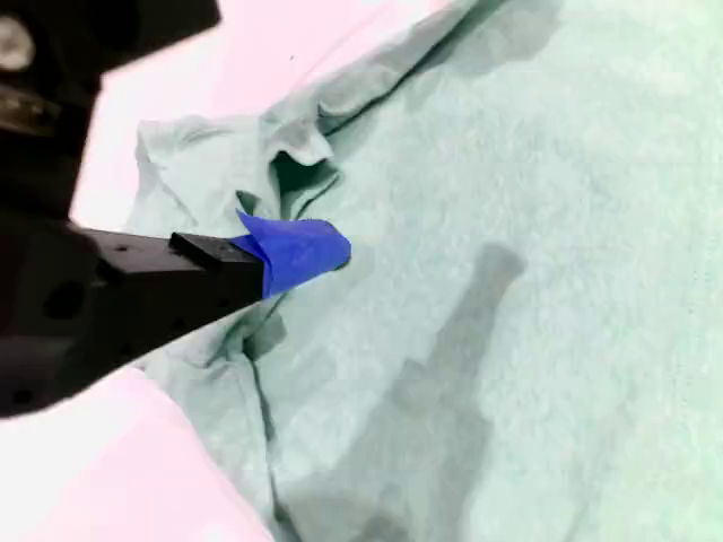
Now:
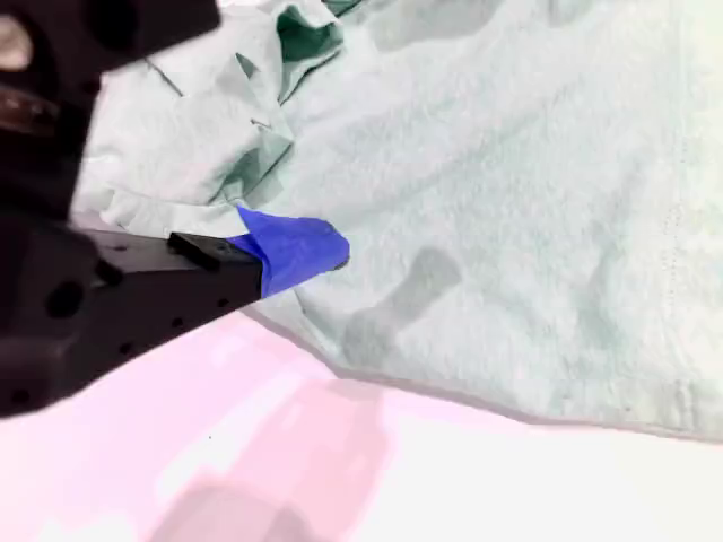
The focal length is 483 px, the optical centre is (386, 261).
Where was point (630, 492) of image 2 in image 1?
out of view
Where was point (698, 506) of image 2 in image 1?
out of view
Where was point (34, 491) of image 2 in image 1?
out of view
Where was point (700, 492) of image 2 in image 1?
out of view
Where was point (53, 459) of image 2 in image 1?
out of view
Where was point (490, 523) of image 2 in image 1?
out of view
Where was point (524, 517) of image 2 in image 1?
out of view
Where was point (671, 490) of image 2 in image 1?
out of view
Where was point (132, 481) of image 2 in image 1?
out of view
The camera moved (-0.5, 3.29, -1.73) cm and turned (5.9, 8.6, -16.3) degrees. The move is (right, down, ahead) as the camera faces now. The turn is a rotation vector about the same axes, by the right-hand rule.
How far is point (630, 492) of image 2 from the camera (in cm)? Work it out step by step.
Match in image 1: out of view, so can't triangulate
Estimated depth ~ 11.2 cm
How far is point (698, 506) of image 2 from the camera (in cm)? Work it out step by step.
Match in image 1: out of view, so can't triangulate
Estimated depth ~ 10.7 cm
